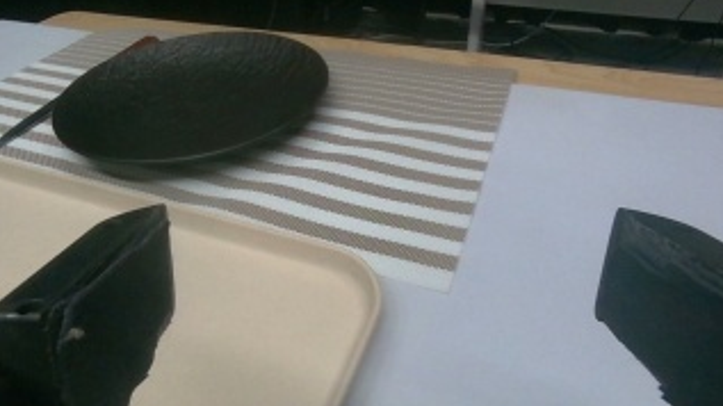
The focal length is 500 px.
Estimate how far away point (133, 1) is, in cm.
146.6
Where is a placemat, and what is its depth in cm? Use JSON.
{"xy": [366, 181], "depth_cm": 31.4}
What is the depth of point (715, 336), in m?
0.067
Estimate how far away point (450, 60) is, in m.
0.493
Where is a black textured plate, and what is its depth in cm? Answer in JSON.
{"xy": [199, 94], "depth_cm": 40.3}
